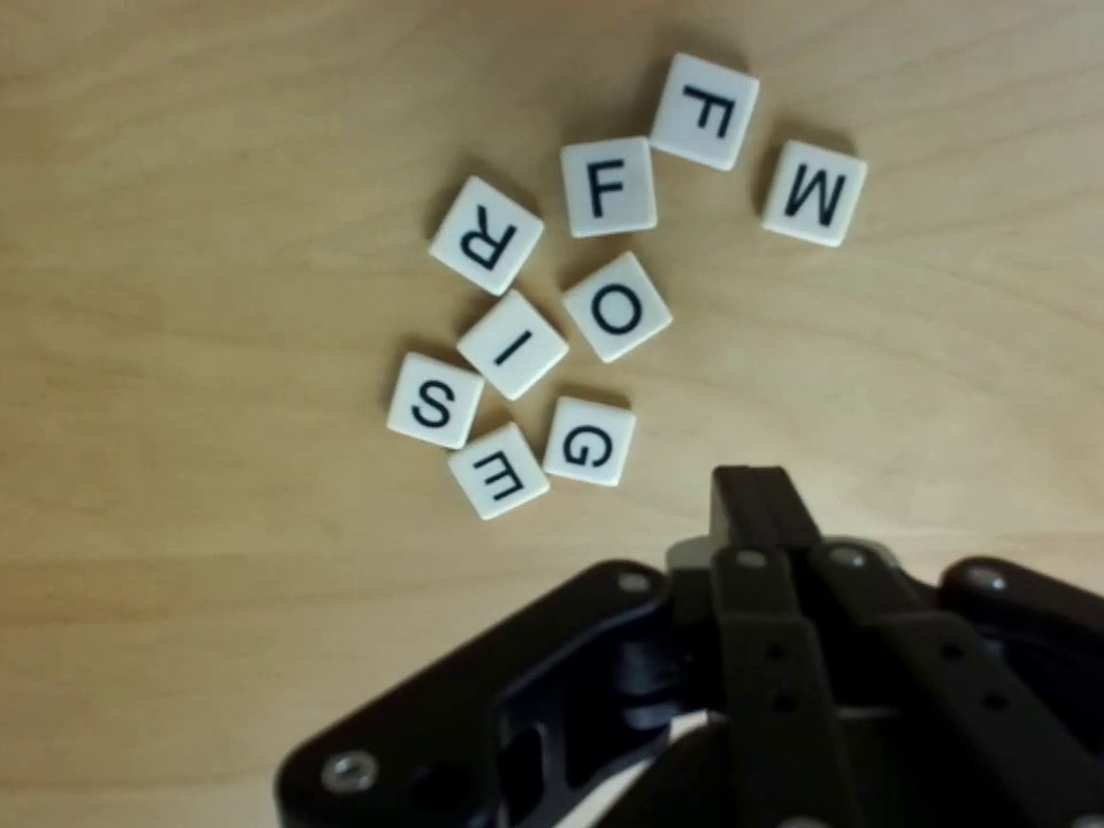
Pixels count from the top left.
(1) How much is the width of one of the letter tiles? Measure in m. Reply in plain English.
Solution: It measures about 0.019 m.
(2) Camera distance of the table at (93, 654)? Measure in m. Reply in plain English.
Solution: It's roughly 0.214 m from the lens.
